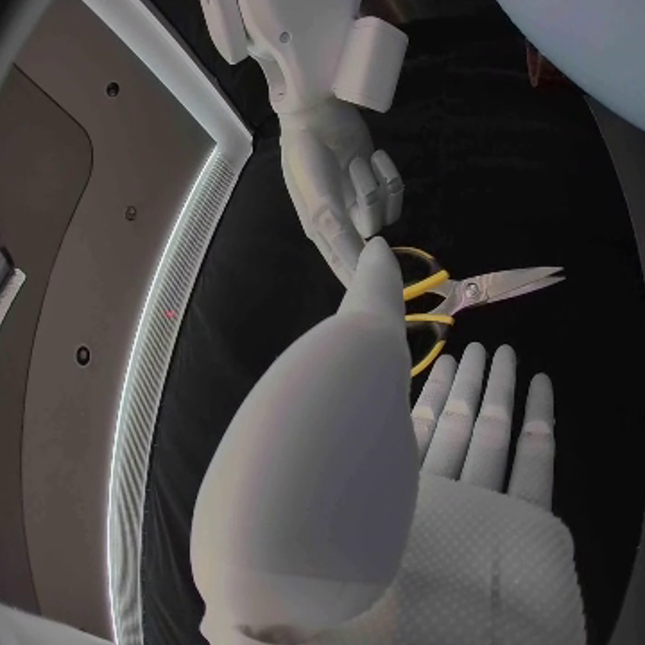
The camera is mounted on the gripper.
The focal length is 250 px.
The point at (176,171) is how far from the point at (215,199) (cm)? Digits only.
27.3

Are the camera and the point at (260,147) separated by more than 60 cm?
yep

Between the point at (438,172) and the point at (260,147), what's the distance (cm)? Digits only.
120.6

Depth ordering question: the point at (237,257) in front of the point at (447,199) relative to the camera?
nope

